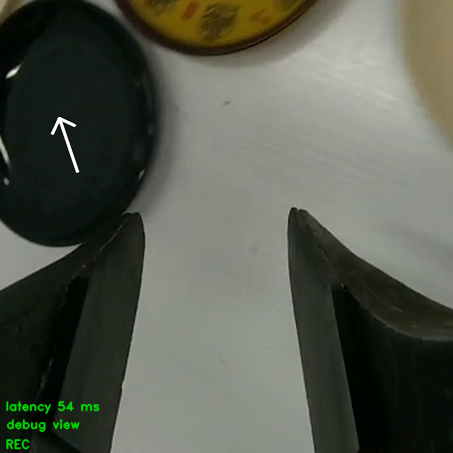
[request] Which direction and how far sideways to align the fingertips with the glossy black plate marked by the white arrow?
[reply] 10 centimetres left
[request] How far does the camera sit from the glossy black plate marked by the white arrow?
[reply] 32 centimetres
